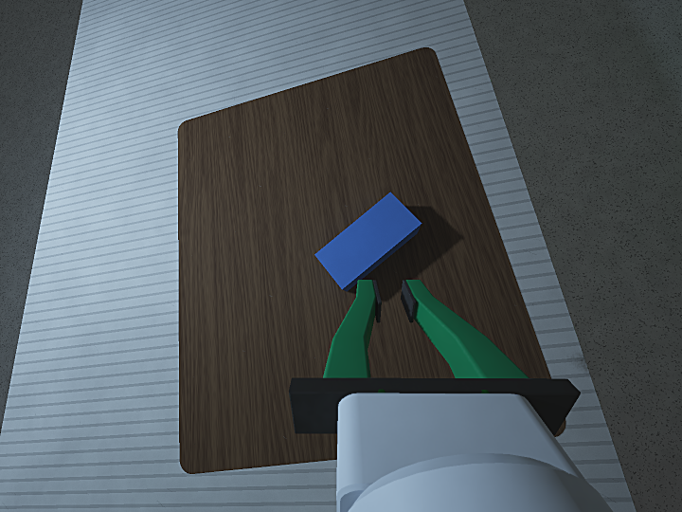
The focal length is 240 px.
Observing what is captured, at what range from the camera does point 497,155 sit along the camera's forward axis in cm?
29.1

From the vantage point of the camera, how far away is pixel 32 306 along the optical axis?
0.362 meters

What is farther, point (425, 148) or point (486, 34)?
point (486, 34)

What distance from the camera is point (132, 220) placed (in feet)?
1.198

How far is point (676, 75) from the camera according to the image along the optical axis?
38.63 inches

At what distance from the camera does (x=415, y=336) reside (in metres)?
0.263

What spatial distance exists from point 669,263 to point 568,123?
25.56 inches

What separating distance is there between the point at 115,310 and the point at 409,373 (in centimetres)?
40.8

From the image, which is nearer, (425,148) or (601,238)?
(425,148)

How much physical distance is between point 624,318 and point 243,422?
1.253 meters

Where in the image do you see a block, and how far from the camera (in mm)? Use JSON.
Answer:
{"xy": [368, 242], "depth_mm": 257}

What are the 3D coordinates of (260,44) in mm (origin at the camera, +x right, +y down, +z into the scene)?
(-138, -360, 400)

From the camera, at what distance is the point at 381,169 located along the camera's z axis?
1.026 feet

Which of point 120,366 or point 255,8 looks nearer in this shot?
point 120,366

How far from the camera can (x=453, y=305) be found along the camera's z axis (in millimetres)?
263

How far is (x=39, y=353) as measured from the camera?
0.342 metres

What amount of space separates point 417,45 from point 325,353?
0.447 m

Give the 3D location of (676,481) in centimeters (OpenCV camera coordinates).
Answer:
(103.6, 69.4, 72.6)
